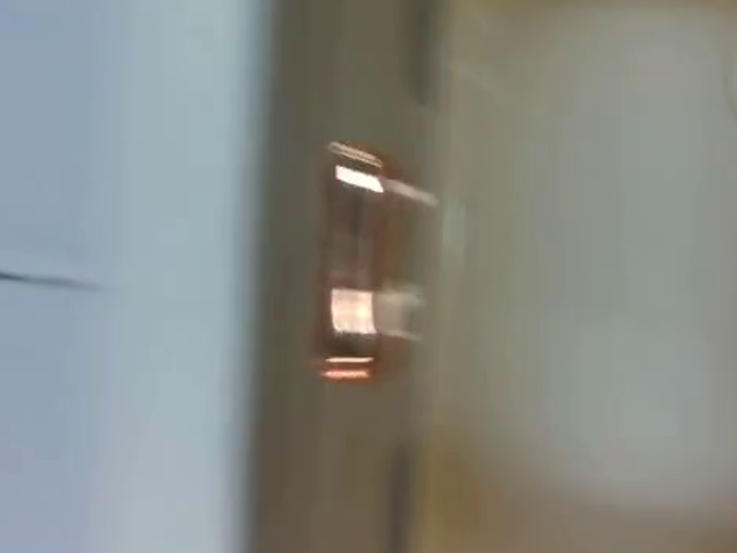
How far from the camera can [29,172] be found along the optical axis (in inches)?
18.70

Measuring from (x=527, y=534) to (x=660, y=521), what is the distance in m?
0.061

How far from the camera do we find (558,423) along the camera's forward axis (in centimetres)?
42.5

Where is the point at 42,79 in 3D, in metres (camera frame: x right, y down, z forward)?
(-0.152, -0.092, 0.474)

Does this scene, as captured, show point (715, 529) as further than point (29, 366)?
No

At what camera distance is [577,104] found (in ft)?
1.418

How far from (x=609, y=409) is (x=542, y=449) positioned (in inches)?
1.43

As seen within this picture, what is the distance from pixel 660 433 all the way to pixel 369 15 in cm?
23.1

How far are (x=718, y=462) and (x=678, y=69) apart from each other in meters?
0.162

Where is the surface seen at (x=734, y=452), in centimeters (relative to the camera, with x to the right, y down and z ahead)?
(14.4, 6.9, 38.1)

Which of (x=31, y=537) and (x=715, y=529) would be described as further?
(x=31, y=537)

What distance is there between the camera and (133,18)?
0.497 metres

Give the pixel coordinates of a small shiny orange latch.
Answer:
(354, 262)

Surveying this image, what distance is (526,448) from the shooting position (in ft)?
1.421

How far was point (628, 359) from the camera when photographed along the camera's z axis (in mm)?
409

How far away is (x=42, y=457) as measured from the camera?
0.503 meters

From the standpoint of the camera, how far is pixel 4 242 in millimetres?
469

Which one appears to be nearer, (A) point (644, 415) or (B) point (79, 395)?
(A) point (644, 415)
